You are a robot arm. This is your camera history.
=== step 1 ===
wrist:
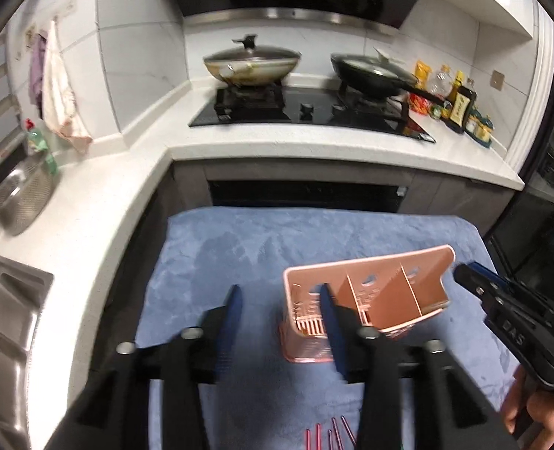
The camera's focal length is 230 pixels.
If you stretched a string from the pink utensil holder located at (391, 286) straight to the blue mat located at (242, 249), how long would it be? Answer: It's about 23.5 centimeters.
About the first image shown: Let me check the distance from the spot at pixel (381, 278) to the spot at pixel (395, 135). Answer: Roughly 54.1 centimeters in a straight line.
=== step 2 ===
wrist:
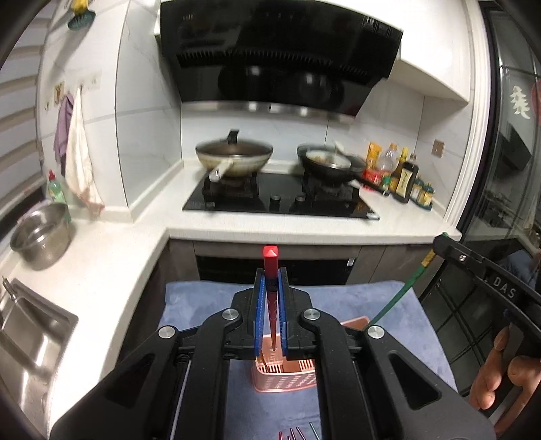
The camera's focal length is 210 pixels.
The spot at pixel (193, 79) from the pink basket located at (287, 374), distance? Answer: approx 104.0 centimeters
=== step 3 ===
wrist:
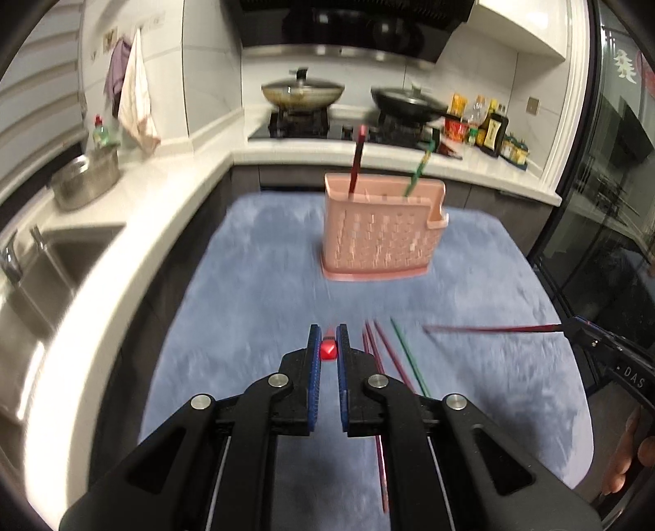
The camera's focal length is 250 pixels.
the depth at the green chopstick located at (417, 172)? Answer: Estimated at 34.3 centimeters.
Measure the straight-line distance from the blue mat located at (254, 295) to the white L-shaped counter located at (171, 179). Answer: It's about 41.0 centimeters.
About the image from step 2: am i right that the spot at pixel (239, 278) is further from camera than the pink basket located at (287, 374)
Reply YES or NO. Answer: YES
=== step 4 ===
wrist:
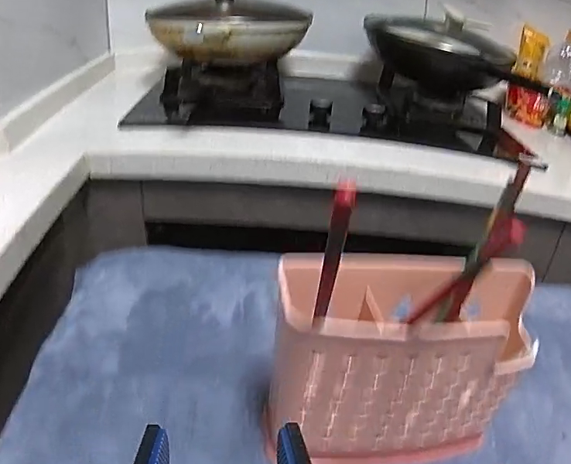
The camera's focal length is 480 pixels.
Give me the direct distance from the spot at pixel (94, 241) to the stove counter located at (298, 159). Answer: About 35.6 centimeters apart.
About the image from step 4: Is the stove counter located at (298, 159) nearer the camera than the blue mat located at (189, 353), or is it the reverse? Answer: The blue mat is nearer.
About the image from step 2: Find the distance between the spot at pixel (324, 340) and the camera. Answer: Somewhere near 6.2 centimeters.
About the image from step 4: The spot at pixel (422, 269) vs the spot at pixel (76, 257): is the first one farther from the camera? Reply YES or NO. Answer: NO
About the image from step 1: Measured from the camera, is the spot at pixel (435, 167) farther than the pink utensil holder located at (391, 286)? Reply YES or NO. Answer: YES
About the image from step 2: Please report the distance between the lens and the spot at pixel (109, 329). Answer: Its depth is about 27.7 centimeters.
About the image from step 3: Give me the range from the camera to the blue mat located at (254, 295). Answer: Somewhere near 36.6 centimeters.
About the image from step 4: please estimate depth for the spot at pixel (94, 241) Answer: 74.1 centimeters, roughly.
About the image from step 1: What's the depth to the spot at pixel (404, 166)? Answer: Looks like 55.3 centimeters.
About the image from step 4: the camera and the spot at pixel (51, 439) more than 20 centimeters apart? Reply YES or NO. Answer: YES
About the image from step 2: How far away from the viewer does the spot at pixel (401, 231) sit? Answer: 71.2 centimeters or so.
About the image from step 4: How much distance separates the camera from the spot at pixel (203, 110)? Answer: Maybe 82.0 centimeters.
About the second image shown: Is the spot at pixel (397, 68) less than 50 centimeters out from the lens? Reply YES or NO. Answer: NO
